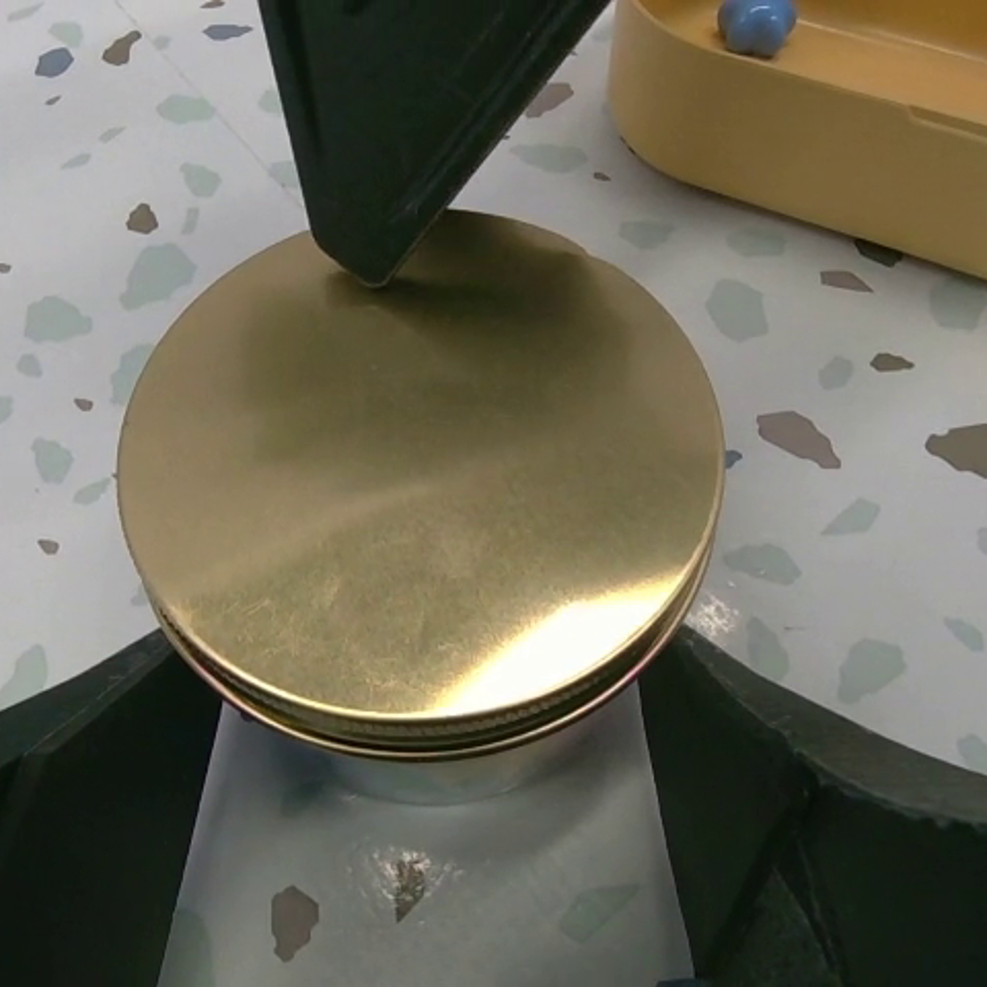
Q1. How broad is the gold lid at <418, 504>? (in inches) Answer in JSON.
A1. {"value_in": 3.1}

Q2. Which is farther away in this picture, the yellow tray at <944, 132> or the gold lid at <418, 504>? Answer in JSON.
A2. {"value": "yellow tray"}

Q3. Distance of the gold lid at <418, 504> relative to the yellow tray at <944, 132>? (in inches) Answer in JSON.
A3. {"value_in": 6.3}

